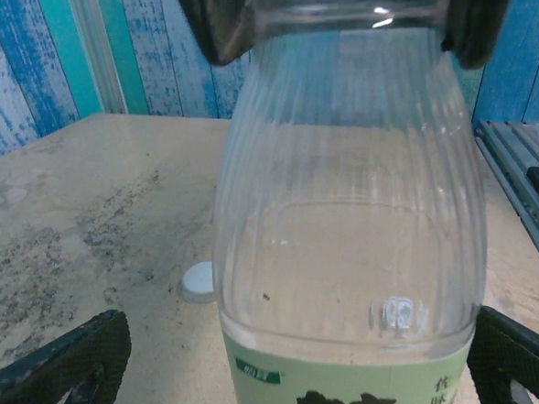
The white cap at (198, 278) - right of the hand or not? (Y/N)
N
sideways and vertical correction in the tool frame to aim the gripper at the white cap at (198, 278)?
0.079 m left / 0.111 m down
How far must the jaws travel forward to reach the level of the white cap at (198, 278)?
0.158 m
